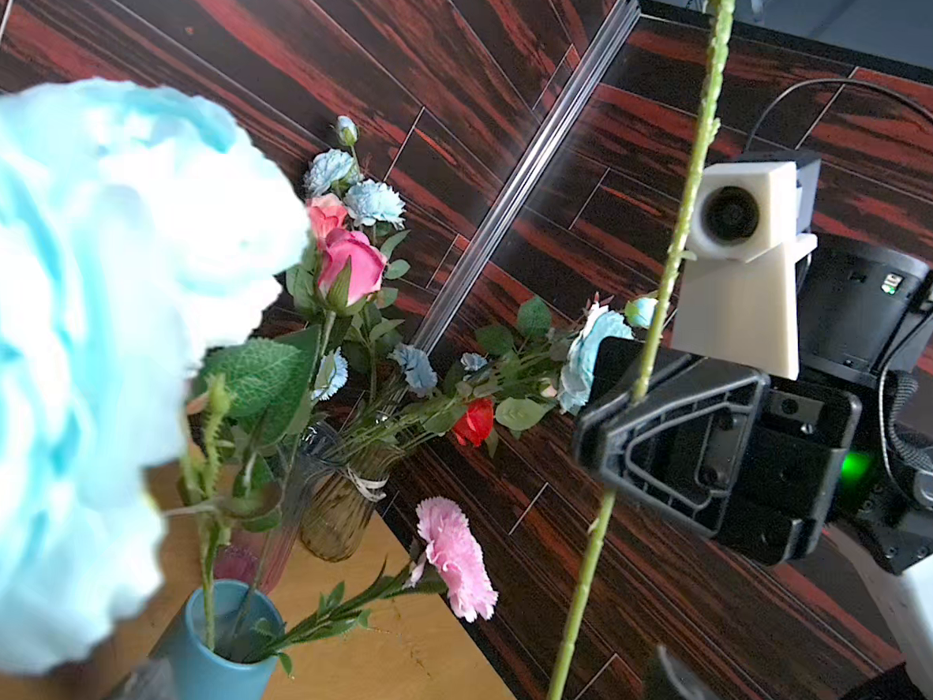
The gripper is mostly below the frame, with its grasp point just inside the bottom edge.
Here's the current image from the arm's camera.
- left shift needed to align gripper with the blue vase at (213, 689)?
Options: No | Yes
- Yes
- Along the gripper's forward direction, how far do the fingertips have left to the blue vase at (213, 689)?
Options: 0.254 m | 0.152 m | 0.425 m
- 0.152 m
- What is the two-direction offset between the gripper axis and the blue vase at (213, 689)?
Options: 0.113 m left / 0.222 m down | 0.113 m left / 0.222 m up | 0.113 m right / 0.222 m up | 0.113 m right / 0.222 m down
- 0.113 m left / 0.222 m down
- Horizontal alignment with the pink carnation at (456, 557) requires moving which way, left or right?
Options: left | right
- right
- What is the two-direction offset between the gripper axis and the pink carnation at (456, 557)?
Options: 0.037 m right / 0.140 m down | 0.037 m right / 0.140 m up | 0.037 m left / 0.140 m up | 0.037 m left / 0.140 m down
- 0.037 m right / 0.140 m down
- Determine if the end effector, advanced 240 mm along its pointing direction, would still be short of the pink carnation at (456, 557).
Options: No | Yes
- No
